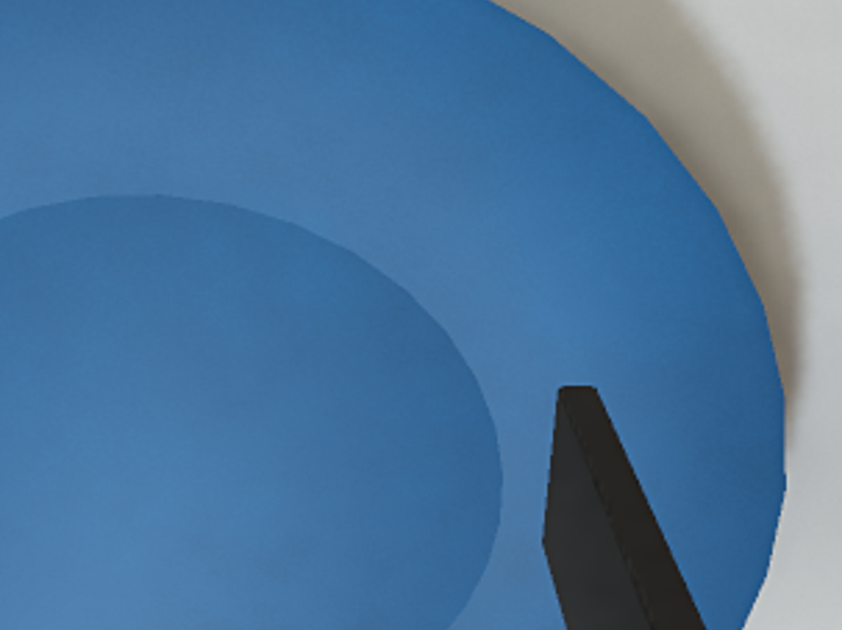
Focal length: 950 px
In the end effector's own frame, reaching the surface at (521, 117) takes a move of 4 cm to the right, 2 cm up and 7 cm forward.
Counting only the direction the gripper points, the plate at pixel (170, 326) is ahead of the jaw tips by 8 cm.
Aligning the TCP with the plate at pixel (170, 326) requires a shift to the left.
